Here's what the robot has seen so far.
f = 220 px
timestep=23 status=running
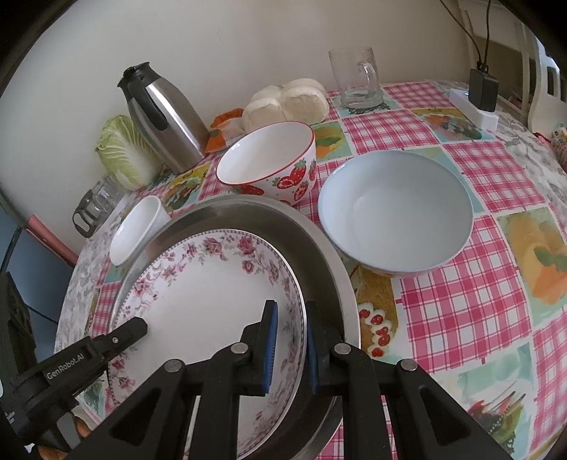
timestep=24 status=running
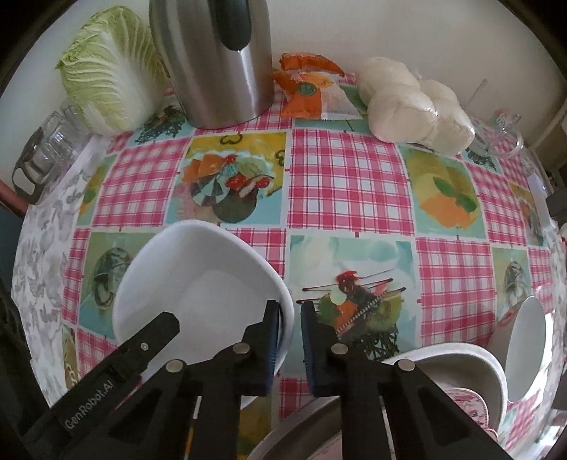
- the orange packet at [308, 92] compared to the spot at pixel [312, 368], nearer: the spot at pixel [312, 368]
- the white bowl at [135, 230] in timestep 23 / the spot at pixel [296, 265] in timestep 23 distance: 293mm
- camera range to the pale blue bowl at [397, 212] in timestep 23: 160mm
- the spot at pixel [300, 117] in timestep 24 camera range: 208mm
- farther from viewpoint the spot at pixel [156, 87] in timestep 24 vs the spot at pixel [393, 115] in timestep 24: the spot at pixel [156, 87] in timestep 24
